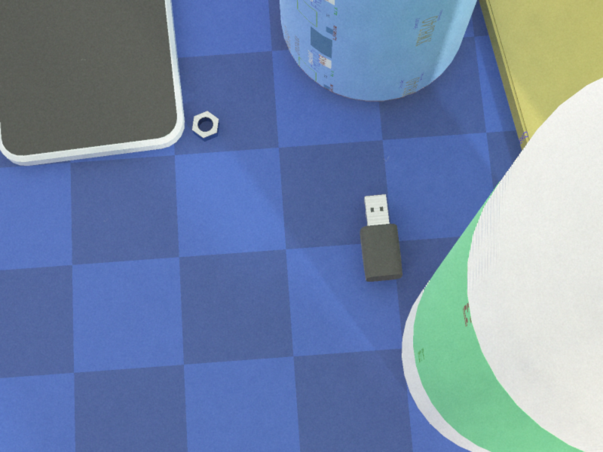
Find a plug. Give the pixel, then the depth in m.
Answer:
[380, 242], 0.348 m

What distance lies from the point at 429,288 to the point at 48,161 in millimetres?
164

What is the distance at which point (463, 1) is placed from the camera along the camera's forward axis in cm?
30.7

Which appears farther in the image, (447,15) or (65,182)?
(65,182)

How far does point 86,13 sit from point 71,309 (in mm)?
118

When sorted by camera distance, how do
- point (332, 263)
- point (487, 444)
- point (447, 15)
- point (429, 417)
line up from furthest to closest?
point (332, 263), point (429, 417), point (447, 15), point (487, 444)

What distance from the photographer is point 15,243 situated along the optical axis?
36.1cm

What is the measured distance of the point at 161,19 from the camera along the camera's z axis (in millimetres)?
373

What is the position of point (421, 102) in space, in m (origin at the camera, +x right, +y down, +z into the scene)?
(0.048, -0.049, 0.373)

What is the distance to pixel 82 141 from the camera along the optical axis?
0.362m

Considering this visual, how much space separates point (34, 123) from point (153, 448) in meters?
0.133

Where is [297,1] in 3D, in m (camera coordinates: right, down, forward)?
(-0.001, -0.076, 0.318)

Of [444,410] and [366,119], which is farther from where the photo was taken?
[366,119]

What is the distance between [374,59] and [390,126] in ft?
0.156

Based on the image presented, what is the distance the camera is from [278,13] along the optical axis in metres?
0.382

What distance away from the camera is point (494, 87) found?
1.228 ft

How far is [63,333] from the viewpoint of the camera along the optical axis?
0.353m

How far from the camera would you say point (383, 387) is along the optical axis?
34.7 cm
